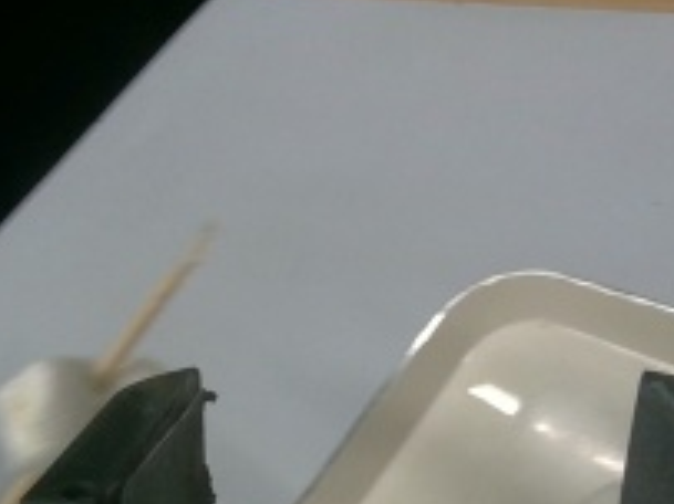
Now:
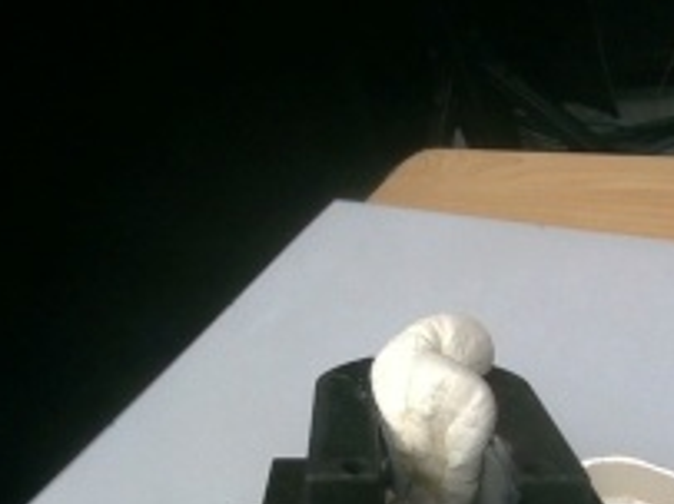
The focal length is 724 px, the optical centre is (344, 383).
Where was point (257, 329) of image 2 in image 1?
[128, 145]
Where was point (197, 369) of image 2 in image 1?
[60, 196]
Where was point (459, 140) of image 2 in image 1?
out of view
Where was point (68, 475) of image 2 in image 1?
out of view
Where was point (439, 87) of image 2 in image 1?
out of view
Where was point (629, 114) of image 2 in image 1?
out of view
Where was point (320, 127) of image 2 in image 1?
out of view
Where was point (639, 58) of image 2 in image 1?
out of view
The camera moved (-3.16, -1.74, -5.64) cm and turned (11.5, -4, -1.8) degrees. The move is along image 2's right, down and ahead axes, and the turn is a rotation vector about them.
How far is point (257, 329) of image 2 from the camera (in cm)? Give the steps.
Match in image 1: (128, 145)
Lens distortion: small
Corrected for the turn = (128, 145) rotated by (-11.5, 4, 1.8) degrees = (195, 295)
Parallax in x = 195 − 257 = -62 px
Pixels from centre = 195 − 344 = -149 px
Depth = (focal length × move right − pixels from centre × move ahead) ÷ parallax = (724 × (-3.16) − (-149) × (-5.64)) ÷ (-62) = (-2287.84 − 840.36) ÷ (-62) = -3128.2 ÷ (-62) = 50.5 cm
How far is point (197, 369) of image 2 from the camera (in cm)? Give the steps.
Match in image 1: (60, 196)
Lens distortion: small
Corrected for the turn = (60, 196) rotated by (-11.5, 4, 1.8) degrees = (128, 340)
Parallax in x = 128 − 197 = -69 px
Pixels from centre = 128 − 344 = -216 px
Depth = (focal length × move right − pixels from centre × move ahead) ÷ parallax = (724 × (-3.16) − (-216) × (-5.64)) ÷ (-69) = (-2287.84 − 1218.24) ÷ (-69) = -3506.08 ÷ (-69) = 50.8 cm
